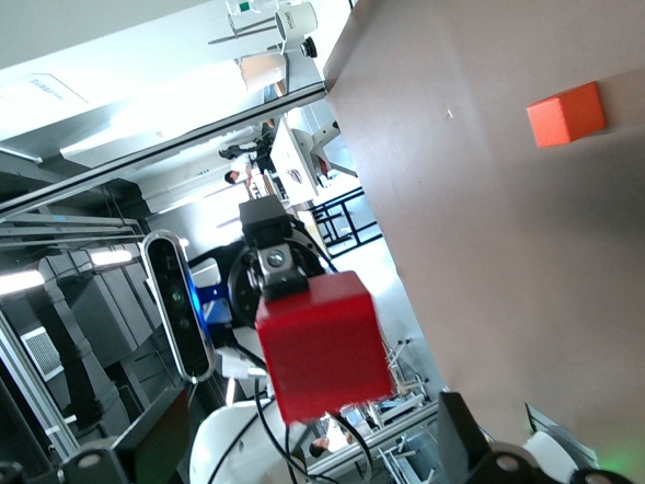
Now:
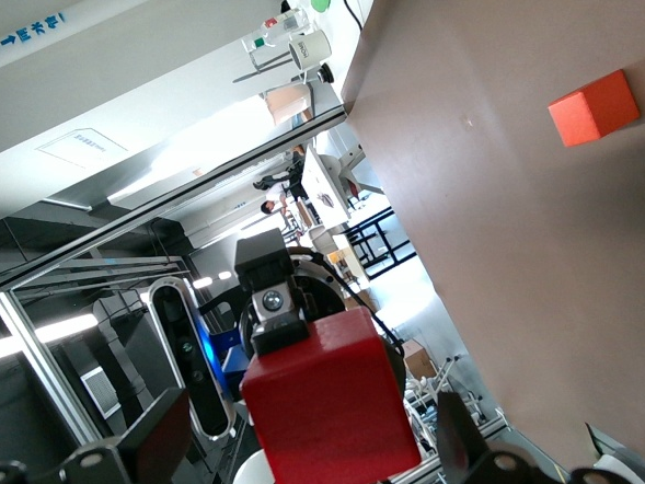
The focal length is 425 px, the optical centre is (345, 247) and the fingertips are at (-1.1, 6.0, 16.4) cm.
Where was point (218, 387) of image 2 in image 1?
[202, 334]
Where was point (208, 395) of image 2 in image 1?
[193, 341]
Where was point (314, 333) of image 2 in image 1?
[313, 287]
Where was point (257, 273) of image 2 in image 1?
[261, 233]
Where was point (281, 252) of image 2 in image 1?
[283, 217]
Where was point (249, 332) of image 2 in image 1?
[238, 286]
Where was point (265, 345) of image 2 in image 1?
[273, 294]
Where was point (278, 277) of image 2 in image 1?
[279, 239]
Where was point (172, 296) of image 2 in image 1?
[166, 248]
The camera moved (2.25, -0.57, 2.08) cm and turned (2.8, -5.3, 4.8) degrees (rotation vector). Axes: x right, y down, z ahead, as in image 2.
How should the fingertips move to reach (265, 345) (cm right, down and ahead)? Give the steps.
Match in image 1: (273, 294)
Lens distortion: small
Without the rotation = (273, 294) rotated by (-2.8, 5.3, -4.8) degrees = (318, 319)
Shift in x = 318 - 265 = 53 px
Pixels from centre = 318 - 345 = -27 px
Depth = (focal length * move right - pixels from centre * move ahead) / shift = (425 * 2.25 - (-27) * 2.08) / 53 = (956.25 - (-56.16)) / 53 = 1012.41 / 53 = 19.1 cm
Right of the camera = (x - centre x) * depth / focal length = (265 - 345) * 19.1 / 425 = -3.6 cm
Down from the camera = (y - centre y) * depth / focal length = (345 - 247) * 19.1 / 425 = 4.4 cm
Offset = (right, down, depth) - fingertips = (-3.6, 4.4, 19.1) - (-1.1, 6.0, 16.4) = (-2.5, -1.6, 2.7) cm
Would the fingertips close on that exact spot? no
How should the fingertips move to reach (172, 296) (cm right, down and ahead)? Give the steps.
Match in image 1: (166, 248)
Lens distortion: small
Without the rotation = (166, 248) rotated by (-2.8, 5.3, -4.8) degrees = (212, 281)
Shift in x = 212 - 172 = 40 px
Pixels from centre = 212 - 345 = -133 px
Depth = (focal length * move right - pixels from centre * move ahead) / shift = (425 * 2.25 - (-133) * 2.08) / 40 = (956.25 - (-276.64)) / 40 = 1232.89 / 40 = 30.8 cm
Right of the camera = (x - centre x) * depth / focal length = (172 - 345) * 30.8 / 425 = -12.5 cm
Down from the camera = (y - centre y) * depth / focal length = (296 - 247) * 30.8 / 425 = 3.6 cm
Offset = (right, down, depth) - fingertips = (-12.5, 3.6, 30.8) - (-1.1, 6.0, 16.4) = (-11.4, -2.4, 14.4) cm
Would the fingertips close on that exact spot? no
